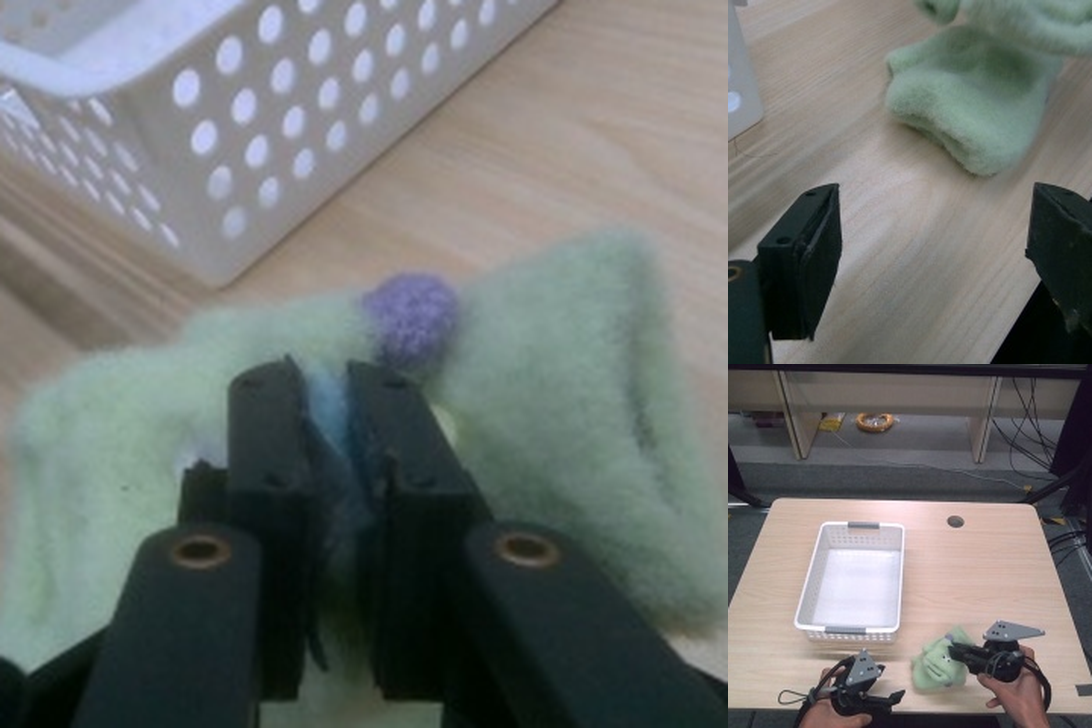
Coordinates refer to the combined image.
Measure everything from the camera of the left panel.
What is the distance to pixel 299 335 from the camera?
16.3cm

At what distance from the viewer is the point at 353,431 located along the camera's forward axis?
0.10 m

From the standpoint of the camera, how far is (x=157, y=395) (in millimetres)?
163

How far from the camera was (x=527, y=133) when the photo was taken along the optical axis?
264 millimetres

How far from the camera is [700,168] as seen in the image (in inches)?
9.53

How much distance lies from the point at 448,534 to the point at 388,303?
0.09 metres

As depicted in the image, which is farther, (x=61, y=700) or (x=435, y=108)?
(x=435, y=108)

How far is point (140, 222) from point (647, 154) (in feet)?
0.52

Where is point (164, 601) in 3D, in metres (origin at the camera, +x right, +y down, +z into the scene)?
(-0.017, 0.020, 0.062)

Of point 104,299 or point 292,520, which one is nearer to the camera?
point 292,520

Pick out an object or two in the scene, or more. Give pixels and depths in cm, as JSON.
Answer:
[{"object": "small purple pompom", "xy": [409, 318], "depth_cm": 15.5}, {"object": "fuzzy light-green sock", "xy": [559, 428], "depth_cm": 12.5}]

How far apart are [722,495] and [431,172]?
0.441 feet

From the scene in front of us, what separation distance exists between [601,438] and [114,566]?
8.9cm

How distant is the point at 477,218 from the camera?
0.804 ft

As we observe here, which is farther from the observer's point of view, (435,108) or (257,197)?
(435,108)

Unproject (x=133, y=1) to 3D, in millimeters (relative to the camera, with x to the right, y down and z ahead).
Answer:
(-115, -181, 374)

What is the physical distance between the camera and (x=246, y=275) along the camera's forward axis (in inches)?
9.68

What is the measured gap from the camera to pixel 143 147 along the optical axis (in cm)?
19.1
